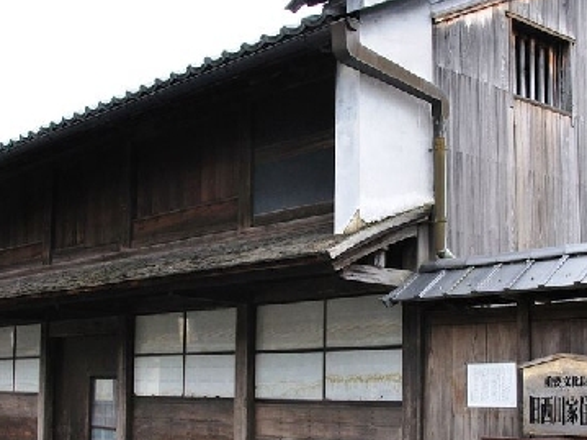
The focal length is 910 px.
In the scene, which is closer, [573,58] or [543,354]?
[543,354]

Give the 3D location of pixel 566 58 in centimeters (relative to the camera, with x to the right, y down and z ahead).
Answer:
(347, -205, 1155)

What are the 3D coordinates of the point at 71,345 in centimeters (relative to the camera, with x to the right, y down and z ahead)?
(-350, 199, 1450)

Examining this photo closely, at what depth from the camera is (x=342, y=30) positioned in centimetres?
845

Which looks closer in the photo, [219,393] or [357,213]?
[357,213]

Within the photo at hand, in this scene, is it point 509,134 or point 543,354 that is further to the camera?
point 509,134

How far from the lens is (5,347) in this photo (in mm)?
16023

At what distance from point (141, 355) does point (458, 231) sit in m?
5.28

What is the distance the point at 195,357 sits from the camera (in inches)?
459

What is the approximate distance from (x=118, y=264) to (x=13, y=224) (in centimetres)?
450

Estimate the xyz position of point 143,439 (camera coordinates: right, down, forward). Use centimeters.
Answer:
(-204, 298, 1237)

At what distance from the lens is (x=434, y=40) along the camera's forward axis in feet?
32.2

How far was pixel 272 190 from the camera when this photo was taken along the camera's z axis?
35.0 feet

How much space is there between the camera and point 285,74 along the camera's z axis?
1021 cm

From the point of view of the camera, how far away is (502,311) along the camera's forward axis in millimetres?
8092

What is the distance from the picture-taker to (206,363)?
37.6ft

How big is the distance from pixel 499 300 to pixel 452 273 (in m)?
0.54

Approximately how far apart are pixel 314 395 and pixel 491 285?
9.45 ft

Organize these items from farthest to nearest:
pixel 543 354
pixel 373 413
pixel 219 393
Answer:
1. pixel 219 393
2. pixel 373 413
3. pixel 543 354

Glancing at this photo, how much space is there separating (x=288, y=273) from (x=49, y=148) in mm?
6603

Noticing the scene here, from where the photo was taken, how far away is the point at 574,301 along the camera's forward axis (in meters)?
7.61

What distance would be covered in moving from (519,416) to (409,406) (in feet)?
4.05

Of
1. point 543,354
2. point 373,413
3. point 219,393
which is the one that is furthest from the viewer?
point 219,393
